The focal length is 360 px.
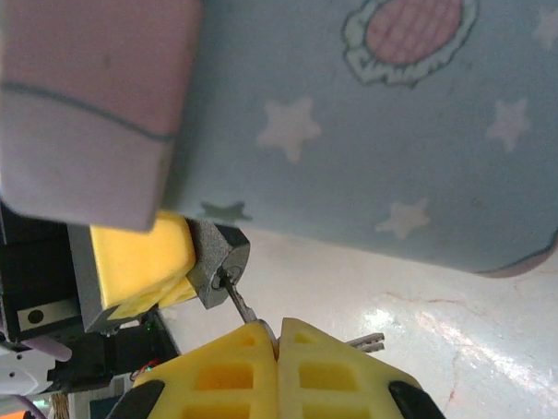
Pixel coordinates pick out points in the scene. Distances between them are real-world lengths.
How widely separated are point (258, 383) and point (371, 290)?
113 millimetres

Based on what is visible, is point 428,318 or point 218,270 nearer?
point 218,270

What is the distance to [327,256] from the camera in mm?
193

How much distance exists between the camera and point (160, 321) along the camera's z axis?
20.21 inches

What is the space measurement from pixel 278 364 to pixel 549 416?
0.093 meters

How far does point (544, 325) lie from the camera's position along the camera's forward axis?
0.353 feet

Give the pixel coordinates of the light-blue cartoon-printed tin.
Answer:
(364, 127)

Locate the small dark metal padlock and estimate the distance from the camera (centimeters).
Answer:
[220, 258], 11.3 centimeters

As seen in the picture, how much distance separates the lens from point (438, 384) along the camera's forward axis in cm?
13.8

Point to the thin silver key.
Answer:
(243, 308)

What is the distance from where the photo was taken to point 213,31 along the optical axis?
0.050 meters

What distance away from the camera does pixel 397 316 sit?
154 millimetres

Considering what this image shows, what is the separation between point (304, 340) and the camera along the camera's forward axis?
0.081 metres

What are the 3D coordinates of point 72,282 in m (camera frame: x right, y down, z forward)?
(-0.094, 0.033, 0.161)

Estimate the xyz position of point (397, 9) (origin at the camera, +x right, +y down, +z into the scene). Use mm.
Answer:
(18, -30, 54)

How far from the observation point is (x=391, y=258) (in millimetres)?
156

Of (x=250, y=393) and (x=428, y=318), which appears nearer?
(x=250, y=393)

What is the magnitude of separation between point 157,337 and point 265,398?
0.496 metres

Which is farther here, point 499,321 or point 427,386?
point 427,386

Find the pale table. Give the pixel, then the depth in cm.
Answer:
[439,331], 13.7 cm

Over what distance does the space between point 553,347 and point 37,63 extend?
0.139 meters
